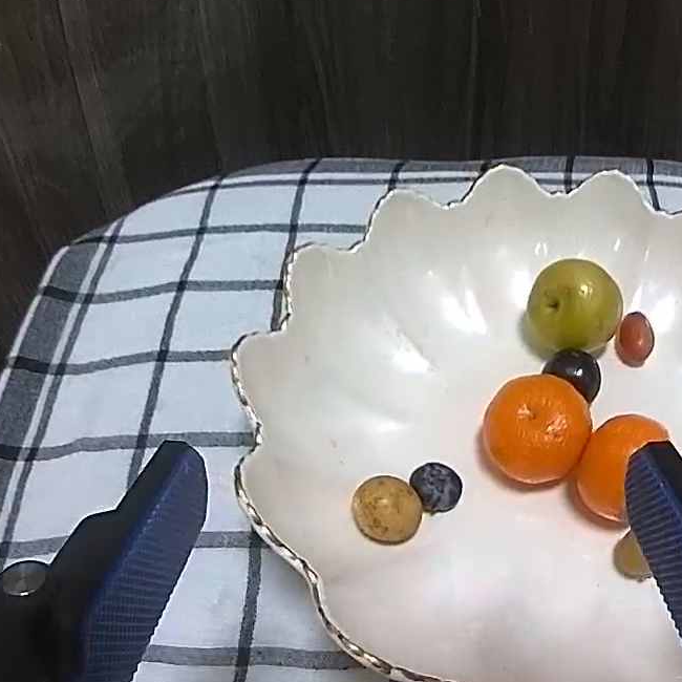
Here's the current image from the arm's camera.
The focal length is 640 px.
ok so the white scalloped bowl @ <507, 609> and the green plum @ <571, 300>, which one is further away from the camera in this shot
I think the green plum.

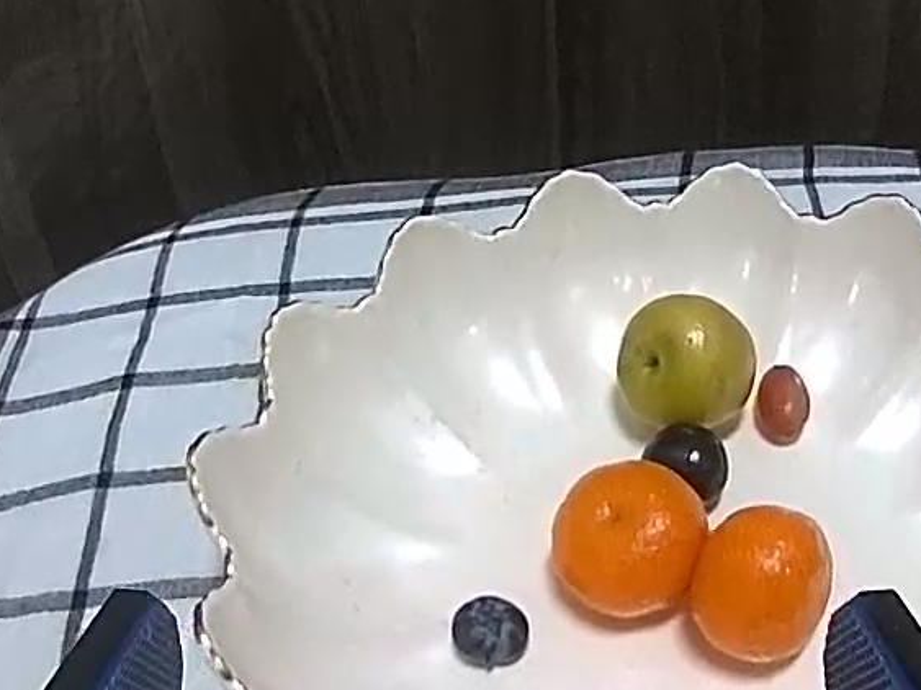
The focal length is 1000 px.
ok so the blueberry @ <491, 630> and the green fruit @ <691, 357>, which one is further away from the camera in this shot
I think the green fruit.

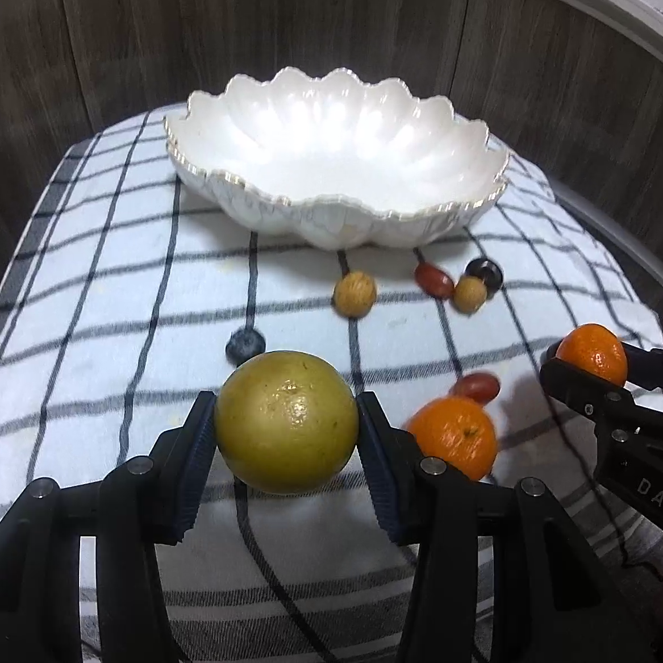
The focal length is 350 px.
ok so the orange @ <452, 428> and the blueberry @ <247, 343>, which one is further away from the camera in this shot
I think the blueberry.

